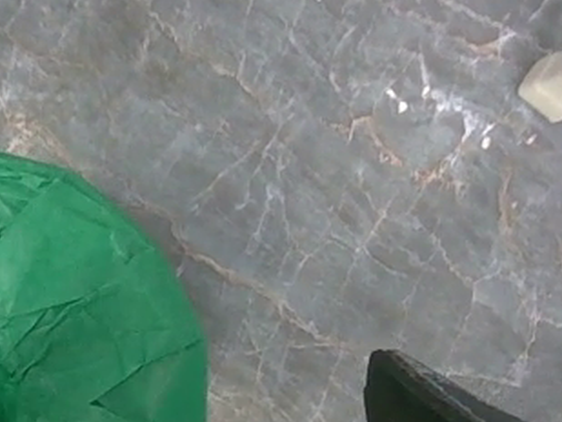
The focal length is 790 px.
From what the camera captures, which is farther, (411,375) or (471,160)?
(471,160)

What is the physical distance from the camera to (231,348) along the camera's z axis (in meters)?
0.267

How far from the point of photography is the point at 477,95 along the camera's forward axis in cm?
28.5

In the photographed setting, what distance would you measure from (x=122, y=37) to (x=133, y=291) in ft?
0.447

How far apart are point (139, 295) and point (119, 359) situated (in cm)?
1.3

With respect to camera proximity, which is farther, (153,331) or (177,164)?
(177,164)

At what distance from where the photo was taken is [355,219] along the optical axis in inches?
10.87

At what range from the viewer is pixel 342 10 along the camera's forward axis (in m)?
0.278

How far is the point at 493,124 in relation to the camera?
28.5 cm

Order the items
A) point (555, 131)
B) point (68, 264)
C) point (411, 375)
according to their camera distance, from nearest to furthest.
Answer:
point (411, 375)
point (68, 264)
point (555, 131)

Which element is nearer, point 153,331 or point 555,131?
point 153,331

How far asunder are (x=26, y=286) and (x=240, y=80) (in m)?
0.140

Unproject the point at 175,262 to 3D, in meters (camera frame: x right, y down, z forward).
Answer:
(-0.036, 0.018, 0.265)

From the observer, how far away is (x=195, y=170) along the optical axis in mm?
267

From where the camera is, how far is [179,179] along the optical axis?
0.266 meters

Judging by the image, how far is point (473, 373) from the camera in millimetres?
281

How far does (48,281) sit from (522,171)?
18.9cm

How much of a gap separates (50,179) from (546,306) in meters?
0.194

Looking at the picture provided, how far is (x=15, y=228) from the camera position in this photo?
0.150 m

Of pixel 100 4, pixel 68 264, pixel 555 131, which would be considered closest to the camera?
pixel 68 264

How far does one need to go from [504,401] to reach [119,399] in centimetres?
17.4

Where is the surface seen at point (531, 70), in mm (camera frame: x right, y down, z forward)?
(83, -47, 284)

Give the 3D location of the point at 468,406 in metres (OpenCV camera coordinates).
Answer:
(0.026, 0.028, 0.115)
